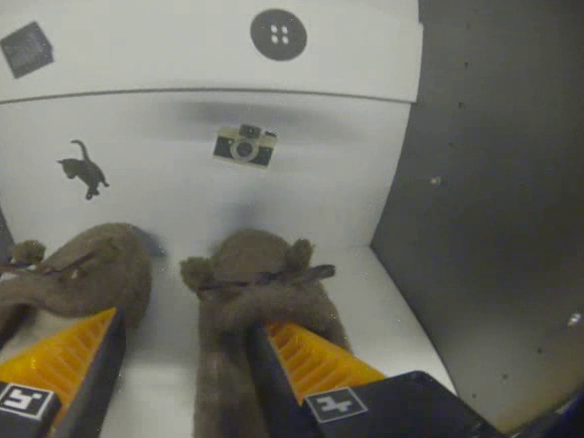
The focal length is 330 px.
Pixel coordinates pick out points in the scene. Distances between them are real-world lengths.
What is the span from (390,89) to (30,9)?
276mm

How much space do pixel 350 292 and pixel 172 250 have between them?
0.164 metres

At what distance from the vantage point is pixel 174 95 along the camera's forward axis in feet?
0.649

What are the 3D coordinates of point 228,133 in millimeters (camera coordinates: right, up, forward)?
(-44, 71, 227)

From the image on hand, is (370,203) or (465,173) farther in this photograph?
(370,203)

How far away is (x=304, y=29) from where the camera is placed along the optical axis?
0.195 m

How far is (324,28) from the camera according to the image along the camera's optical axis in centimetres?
19.8

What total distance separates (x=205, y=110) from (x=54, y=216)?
0.165 m

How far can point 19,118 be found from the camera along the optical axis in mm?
167

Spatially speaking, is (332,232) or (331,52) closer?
(331,52)

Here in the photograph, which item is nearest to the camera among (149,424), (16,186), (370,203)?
(149,424)

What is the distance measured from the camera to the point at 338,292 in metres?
0.280

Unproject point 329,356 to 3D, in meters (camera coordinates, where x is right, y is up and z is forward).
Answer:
(0.017, -0.056, 0.109)

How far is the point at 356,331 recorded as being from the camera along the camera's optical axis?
0.243 m

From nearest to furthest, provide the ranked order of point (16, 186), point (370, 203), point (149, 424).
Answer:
point (149, 424)
point (16, 186)
point (370, 203)

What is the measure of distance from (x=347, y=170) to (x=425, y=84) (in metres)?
0.109

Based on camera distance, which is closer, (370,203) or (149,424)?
(149,424)

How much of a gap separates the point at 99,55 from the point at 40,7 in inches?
2.52

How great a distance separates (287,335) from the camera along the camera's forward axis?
0.425 ft

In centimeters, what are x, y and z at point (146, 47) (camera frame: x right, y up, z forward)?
(-8.6, 12.8, 17.1)

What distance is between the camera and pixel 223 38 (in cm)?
18.4

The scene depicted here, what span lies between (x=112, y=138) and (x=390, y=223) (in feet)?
0.833

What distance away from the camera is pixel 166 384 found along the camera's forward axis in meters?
0.170
